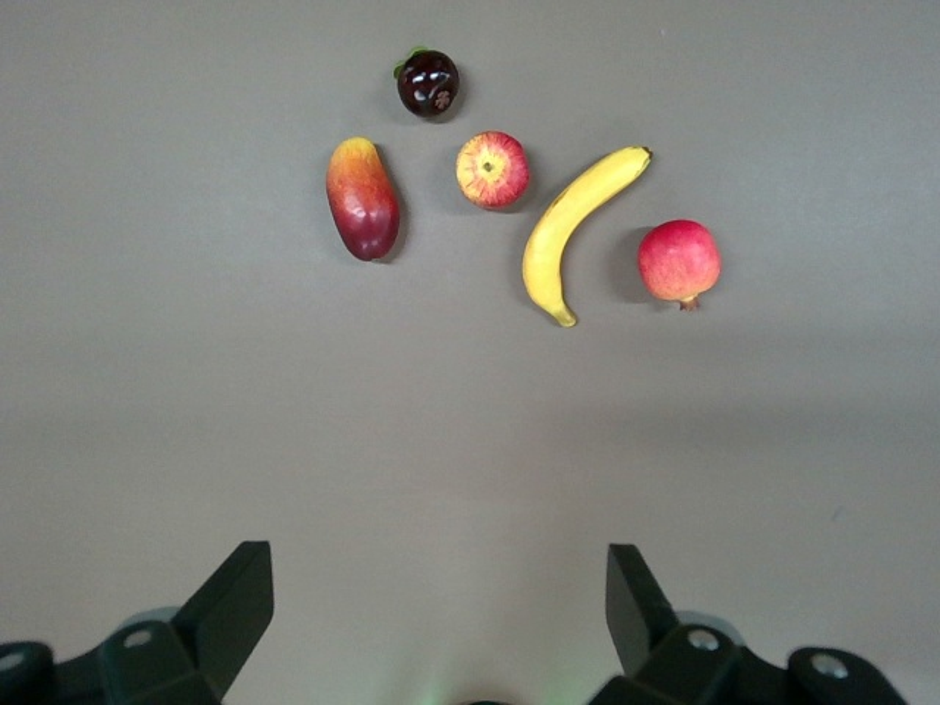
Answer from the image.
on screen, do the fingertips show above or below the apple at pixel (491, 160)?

below

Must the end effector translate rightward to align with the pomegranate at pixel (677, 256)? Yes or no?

yes

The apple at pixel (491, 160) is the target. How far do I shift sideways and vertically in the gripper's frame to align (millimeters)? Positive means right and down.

(25, -215)

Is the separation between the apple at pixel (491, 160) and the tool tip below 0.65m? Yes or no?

yes

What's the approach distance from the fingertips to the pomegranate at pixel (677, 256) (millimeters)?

372

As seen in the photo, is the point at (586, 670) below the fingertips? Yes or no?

yes

